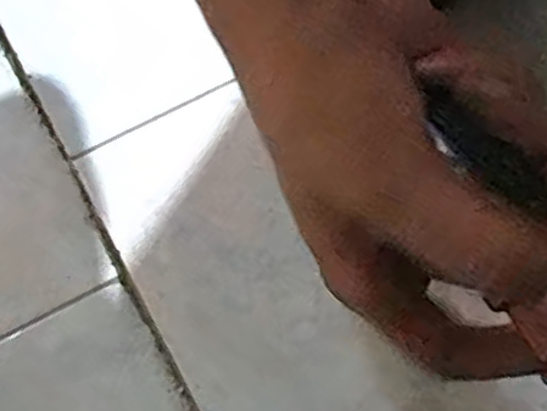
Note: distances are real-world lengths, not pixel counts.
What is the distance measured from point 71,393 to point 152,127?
0.202 metres

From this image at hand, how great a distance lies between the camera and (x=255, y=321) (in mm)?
500

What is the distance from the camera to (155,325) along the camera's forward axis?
0.491 meters

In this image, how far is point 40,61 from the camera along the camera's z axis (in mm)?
556

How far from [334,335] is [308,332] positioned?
1.7 cm

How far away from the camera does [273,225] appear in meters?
0.519

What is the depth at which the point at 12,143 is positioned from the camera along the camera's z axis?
0.531 meters

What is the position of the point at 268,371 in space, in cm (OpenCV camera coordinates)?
(-0.4, 11.2, 49.0)

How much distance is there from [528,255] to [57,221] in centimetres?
38.1

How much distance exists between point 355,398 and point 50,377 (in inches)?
8.10

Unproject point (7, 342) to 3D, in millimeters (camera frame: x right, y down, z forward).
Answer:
(-185, 96, 483)

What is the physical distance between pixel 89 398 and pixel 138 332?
55 mm

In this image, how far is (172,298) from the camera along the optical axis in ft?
1.620

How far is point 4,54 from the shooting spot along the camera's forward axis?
1.798 ft

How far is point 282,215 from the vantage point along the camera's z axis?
0.522 meters

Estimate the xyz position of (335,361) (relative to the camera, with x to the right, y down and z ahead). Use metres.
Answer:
(0.040, 0.104, 0.492)

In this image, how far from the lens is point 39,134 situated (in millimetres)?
540

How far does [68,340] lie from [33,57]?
22.6 cm
